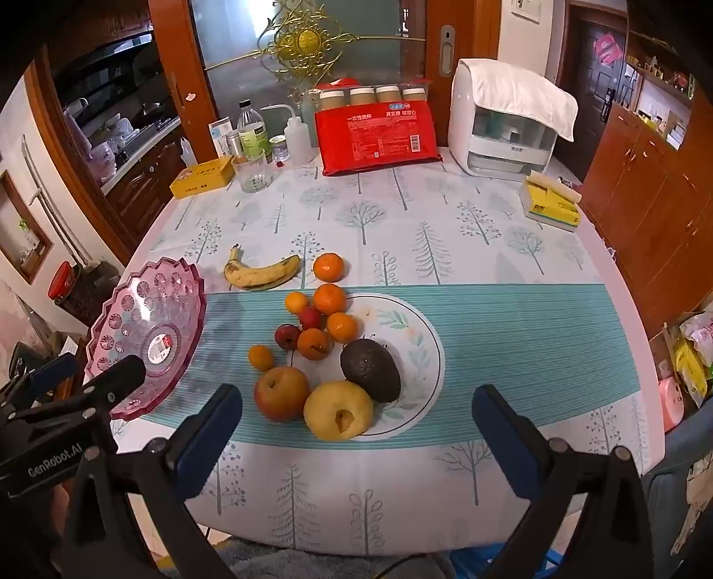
To photograph it on a seamless paper sweep, which of the yellow apple @ <338, 411> or the red packet @ <357, 137> would need the longer sheet?
Answer: the red packet
Should the photographer's focus distance for the yellow apple @ <338, 411> be set farther or nearer compared with that for the red packet @ <357, 137>?
Answer: nearer
From the camera's view, is it untrue that the yellow apple @ <338, 411> is not to the right of the white appliance @ <508, 115>?
Answer: no
If this photo were flipped top-to-bottom, would the white appliance @ <508, 115> be to the left or right of the yellow apple @ <338, 411>?
Answer: right
